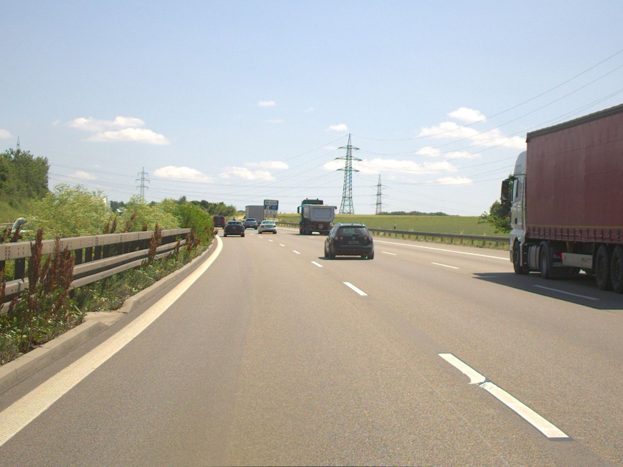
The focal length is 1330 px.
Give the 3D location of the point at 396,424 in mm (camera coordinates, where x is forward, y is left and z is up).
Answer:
(10268, -654, -1458)

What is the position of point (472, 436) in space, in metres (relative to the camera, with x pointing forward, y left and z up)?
(9.70, -1.17, -1.46)

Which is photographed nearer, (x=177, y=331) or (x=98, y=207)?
(x=177, y=331)

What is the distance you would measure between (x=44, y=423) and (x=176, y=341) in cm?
722

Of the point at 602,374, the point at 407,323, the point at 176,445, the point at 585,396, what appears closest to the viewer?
the point at 176,445

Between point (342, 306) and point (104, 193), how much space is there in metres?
9.57

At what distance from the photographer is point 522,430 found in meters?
10.0

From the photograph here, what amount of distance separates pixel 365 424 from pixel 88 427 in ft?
6.88

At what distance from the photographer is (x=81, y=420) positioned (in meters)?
10.3

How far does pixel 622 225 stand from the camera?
2879cm

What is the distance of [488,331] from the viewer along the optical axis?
19302mm

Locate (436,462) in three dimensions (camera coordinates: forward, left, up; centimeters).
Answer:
(870, -81, -148)

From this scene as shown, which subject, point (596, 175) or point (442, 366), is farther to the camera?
point (596, 175)

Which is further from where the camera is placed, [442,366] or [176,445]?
[442,366]

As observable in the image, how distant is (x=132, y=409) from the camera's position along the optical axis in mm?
10919

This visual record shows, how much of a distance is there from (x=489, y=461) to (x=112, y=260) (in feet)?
55.4

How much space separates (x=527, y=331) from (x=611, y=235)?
11312mm

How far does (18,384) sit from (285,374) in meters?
3.00

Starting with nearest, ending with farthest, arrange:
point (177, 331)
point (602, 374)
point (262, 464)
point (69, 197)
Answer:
point (262, 464), point (602, 374), point (177, 331), point (69, 197)

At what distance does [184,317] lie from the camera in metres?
21.6

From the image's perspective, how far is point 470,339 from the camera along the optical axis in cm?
1816

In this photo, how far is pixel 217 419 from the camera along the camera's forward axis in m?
10.4

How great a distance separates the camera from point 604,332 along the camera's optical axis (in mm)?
19171
